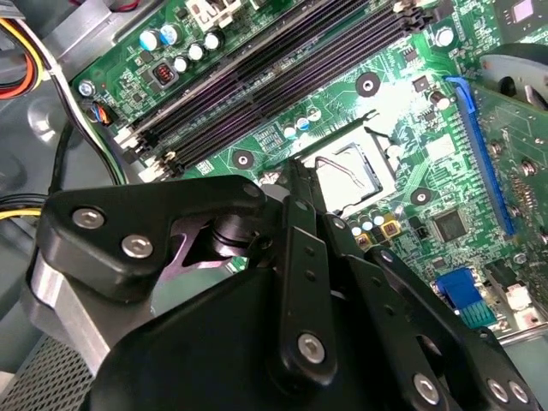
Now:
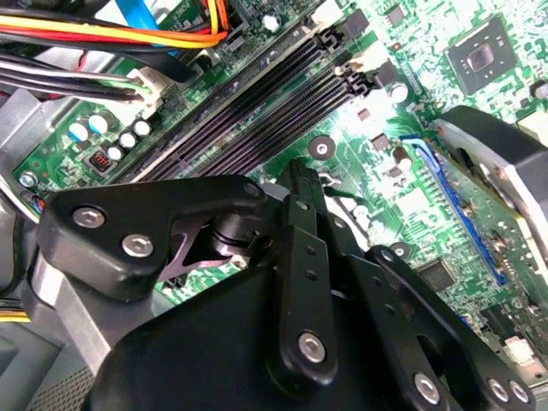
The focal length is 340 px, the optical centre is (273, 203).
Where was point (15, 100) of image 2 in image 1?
[87, 7]
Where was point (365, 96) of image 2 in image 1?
[420, 30]
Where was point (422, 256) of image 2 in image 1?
[441, 204]
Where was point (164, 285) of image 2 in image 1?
hidden
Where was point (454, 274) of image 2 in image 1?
[467, 225]
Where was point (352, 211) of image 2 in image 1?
[386, 150]
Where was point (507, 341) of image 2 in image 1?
[509, 288]
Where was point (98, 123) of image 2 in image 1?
[169, 34]
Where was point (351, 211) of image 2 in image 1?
[385, 150]
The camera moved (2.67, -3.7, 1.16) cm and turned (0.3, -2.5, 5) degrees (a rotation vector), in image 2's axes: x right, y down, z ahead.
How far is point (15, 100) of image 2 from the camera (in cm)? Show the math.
Same point in image 1: (87, 7)
Lens distortion: small
Corrected for the turn = (87, 7) rotated by (-0.3, 2.5, -5) degrees = (91, 30)
Disparity in x = 91 − 15 = 76 px
Pixels from centre = 91 − 273 = -182 px
Depth = (focal length × move right − pixels from centre × move ahead) ÷ disparity = (340 × 2.67 − (-182) × 1.16) ÷ 76 = (907.8 − (-211.12)) ÷ 76 = 1118.92 ÷ 76 = 14.7 cm
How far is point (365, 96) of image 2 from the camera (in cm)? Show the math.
Same point in image 1: (420, 30)
Lens distortion: small
Corrected for the turn = (420, 30) rotated by (-0.3, 2.5, -5) degrees = (422, 16)
Disparity in y = 16 − 96 = -80 px
Pixels from centre = 16 − 203 = -187 px
Depth = (focal length × move down − pixels from centre × move ahead) ÷ disparity = (340 × (-3.7) − (-187) × 1.16) ÷ (-80) = (-1258 − (-216.92)) ÷ (-80) = -1041.08 ÷ (-80) = 13.0 cm
